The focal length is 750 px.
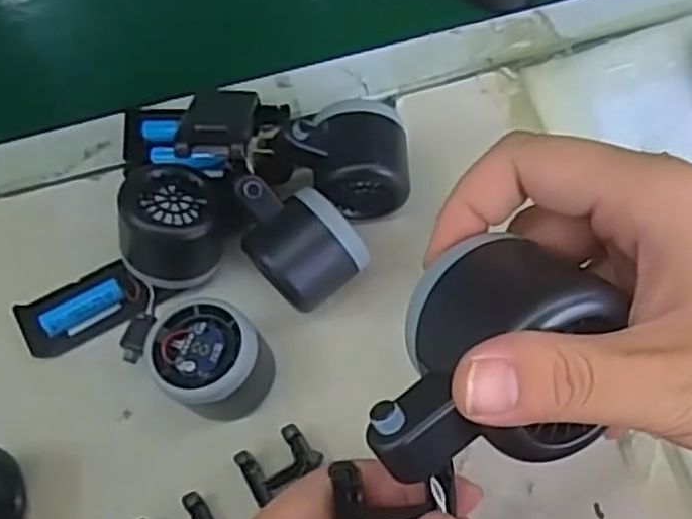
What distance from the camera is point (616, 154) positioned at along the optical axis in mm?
210

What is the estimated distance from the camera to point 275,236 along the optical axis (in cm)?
43.9

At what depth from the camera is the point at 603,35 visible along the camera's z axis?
517 millimetres

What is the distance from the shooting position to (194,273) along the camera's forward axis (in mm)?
483

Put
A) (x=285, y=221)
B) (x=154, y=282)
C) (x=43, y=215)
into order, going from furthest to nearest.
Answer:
(x=43, y=215) → (x=154, y=282) → (x=285, y=221)

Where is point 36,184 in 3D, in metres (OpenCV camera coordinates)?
(-0.197, -0.046, 0.551)

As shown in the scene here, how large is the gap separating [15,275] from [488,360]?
0.415m

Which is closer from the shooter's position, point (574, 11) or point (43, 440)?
point (43, 440)

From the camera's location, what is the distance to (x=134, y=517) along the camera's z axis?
0.436 m

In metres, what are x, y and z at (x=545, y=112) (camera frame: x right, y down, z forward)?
(0.135, -0.098, 0.497)

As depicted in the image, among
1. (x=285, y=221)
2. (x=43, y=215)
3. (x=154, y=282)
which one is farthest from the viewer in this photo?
(x=43, y=215)

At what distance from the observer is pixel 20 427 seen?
0.470m

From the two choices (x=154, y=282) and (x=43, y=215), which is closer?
(x=154, y=282)

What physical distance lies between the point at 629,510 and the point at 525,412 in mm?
262

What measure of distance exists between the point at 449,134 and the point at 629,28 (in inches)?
5.85

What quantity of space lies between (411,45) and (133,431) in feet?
1.042

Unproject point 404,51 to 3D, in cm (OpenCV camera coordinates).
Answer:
(4.6, -14.5, 54.8)

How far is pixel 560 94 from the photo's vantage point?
0.499 metres

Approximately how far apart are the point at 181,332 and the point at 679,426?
0.307m

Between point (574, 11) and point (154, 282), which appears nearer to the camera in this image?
point (154, 282)

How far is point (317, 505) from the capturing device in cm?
23.7

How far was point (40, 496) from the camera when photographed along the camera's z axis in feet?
1.482

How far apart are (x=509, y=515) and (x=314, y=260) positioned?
7.13 inches
